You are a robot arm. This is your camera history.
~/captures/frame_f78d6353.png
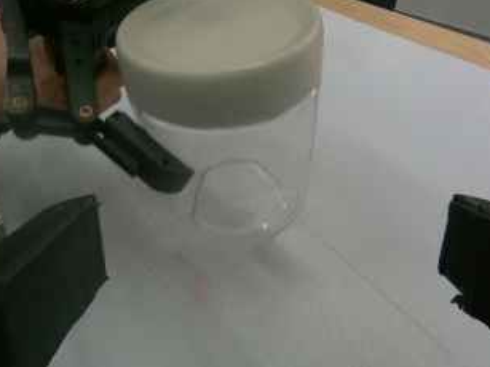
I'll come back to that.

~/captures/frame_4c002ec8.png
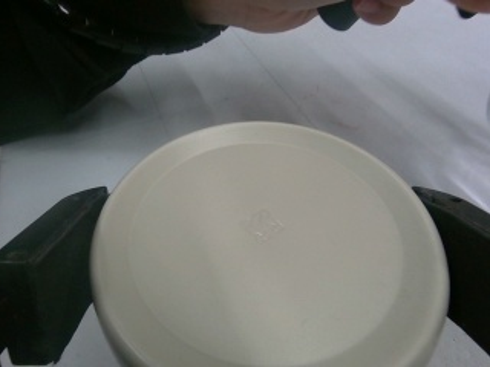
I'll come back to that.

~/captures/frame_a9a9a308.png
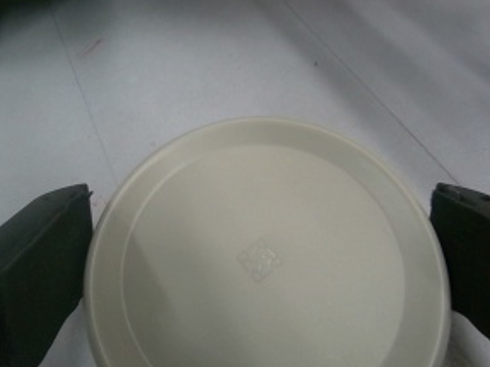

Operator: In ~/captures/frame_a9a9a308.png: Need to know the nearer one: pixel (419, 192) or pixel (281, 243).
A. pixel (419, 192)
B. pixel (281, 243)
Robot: B.
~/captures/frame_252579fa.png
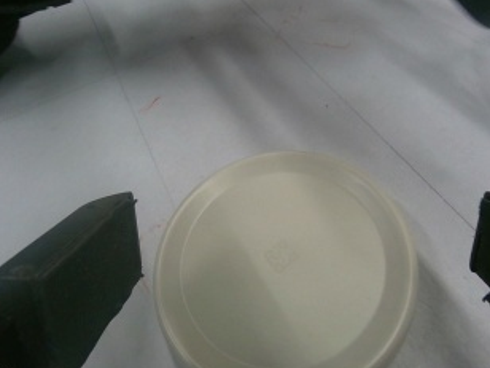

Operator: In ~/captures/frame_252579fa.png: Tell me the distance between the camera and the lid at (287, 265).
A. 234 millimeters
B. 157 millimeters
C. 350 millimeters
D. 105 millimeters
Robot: D.
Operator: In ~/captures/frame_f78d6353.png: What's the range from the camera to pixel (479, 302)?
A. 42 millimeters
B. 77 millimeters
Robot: B.
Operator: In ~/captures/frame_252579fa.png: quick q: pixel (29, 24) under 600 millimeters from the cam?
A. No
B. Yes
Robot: B.
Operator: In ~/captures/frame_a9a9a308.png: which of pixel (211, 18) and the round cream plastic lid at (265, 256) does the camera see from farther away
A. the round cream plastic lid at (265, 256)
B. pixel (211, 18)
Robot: B.
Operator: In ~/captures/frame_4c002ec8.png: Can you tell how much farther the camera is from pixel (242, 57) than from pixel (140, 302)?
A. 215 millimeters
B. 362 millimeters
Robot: A.
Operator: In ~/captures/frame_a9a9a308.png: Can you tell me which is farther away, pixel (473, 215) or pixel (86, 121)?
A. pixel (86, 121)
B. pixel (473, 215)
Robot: A.
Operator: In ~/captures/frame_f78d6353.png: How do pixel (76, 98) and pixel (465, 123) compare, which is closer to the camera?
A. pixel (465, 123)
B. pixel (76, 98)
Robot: B.
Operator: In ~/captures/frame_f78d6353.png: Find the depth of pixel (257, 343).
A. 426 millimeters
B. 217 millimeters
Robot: B.
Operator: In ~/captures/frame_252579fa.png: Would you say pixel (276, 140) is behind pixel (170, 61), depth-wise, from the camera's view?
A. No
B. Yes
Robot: A.
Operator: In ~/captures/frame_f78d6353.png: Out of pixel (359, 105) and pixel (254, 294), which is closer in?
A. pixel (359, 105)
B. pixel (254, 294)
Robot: B.
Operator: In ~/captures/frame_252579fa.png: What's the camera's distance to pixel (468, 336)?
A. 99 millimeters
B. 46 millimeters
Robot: A.
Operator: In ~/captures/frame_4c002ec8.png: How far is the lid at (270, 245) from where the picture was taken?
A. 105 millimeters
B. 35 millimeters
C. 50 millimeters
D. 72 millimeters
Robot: D.
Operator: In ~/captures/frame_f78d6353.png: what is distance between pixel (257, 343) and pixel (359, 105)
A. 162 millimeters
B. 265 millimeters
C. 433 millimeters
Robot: B.
